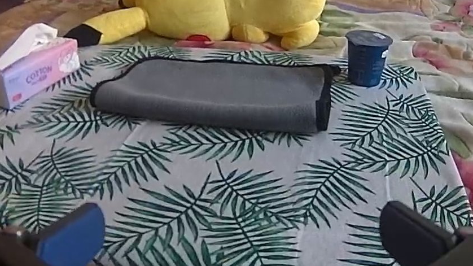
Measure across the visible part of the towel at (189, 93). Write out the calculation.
Actual size ≈ 29.7 cm
Endpoints: (92, 89), (331, 100)
Size in the image = sqrt((331 - 92)^2 + (100 - 89)^2) = 239 px
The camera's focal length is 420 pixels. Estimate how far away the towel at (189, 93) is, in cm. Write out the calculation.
Depth = focal length * actual size / size in the image = 420 * 29.7 / 239 = 52.2 cm
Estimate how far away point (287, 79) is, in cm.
58.4
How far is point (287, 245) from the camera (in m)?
0.320
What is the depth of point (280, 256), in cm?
30.9
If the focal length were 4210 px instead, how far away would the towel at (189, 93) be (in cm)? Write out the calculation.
Depth = focal length * actual size / size in the image = 4210 * 29.7 / 239 = 523.2 cm
